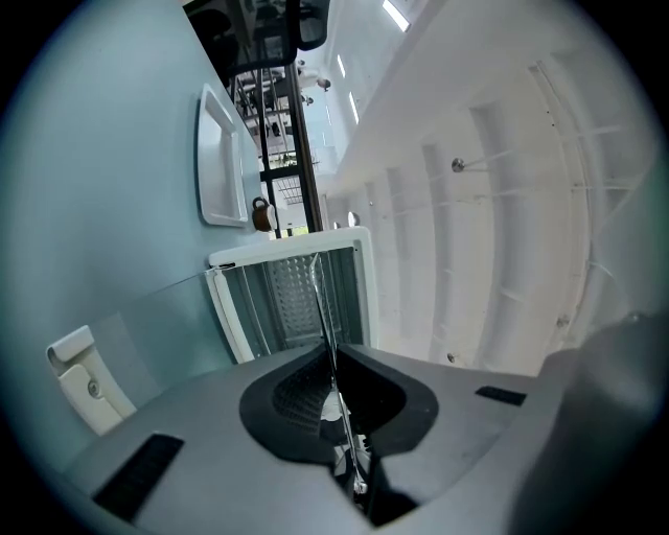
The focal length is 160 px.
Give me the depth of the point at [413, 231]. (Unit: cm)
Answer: 361.6 cm
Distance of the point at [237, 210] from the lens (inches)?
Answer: 14.9 in
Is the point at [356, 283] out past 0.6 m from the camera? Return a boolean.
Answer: false
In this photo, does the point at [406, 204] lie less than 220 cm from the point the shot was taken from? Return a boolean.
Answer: false
